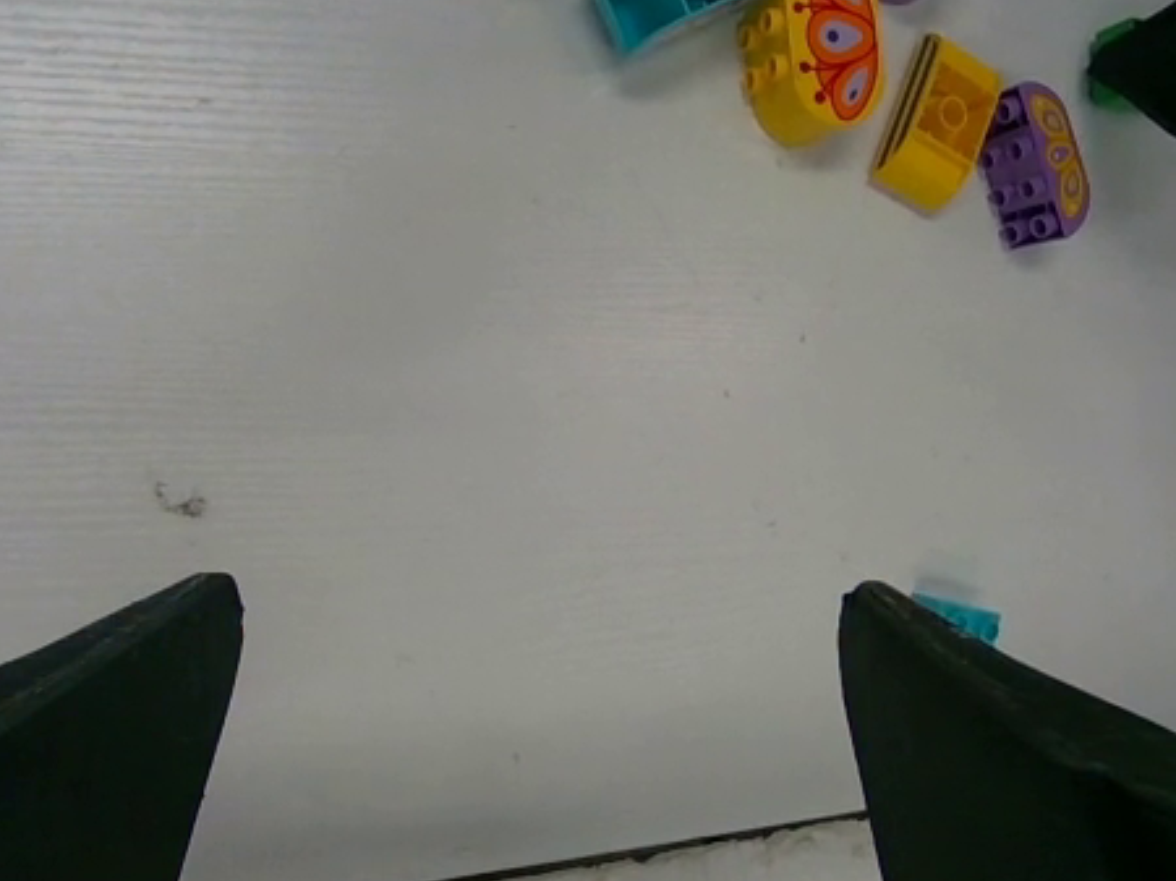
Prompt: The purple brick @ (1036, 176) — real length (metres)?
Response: Estimated 0.060 m.

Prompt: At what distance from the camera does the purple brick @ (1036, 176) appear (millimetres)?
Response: Maybe 397 mm.

